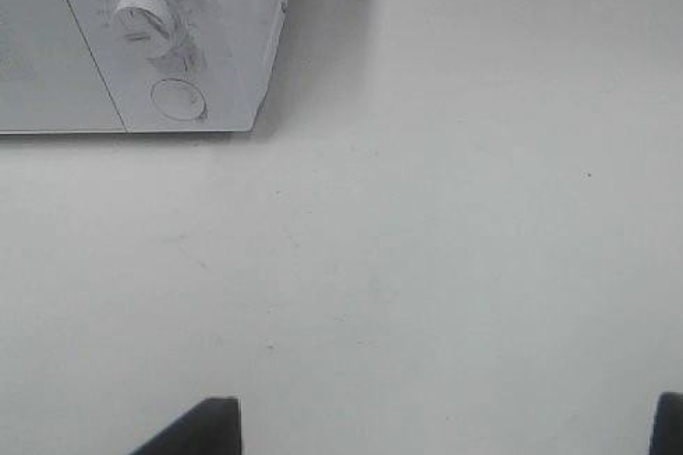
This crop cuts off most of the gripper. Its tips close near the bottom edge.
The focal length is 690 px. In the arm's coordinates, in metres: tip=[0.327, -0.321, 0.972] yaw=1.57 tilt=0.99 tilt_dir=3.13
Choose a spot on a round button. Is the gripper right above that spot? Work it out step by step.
Round button: at (177, 99)
Where the gripper would land: below the image
Gap right in the image ≈ -0.177 m
Gap up in the image ≈ 0.336 m
Image right, in the arm's axes = (cos(yaw), sin(yaw)) = (cos(1.57), sin(1.57)) = (0.001, 1.000)
Image up, in the arm's axes = (-sin(yaw), cos(yaw)) = (-1.000, 0.001)
Move = gap right * image right + gap up * image up = -0.177 * (0.001, 1.000) + 0.336 * (-1.000, 0.001) = (-0.336, -0.177) m
New position = tip + move = (0.327, -0.321) + (-0.336, -0.177) = (-0.009, -0.498) m
Distance to move = sqrt((-0.336)^2 + (-0.177)^2) = 0.380 m
Lined up (within 0.02 m)? 0.380 >= 0.02, so no
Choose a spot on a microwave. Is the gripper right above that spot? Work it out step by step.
Microwave: at (119, 43)
Where the gripper would land: below the image
Gap right in the image ≈ -0.203 m
Gap up in the image ≈ 0.339 m
Image right, in the arm's axes = (cos(yaw), sin(yaw)) = (cos(1.57), sin(1.57)) = (0.001, 1.000)
Image up, in the arm's axes = (-sin(yaw), cos(yaw)) = (-1.000, 0.001)
Move = gap right * image right + gap up * image up = -0.203 * (0.001, 1.000) + 0.339 * (-1.000, 0.001) = (-0.339, -0.203) m
New position = tip + move = (0.327, -0.321) + (-0.339, -0.203) = (-0.012, -0.524) m
Distance to move = sqrt((-0.339)^2 + (-0.203)^2) = 0.395 m
Lined up (within 0.02 m)? 0.395 >= 0.02, so no
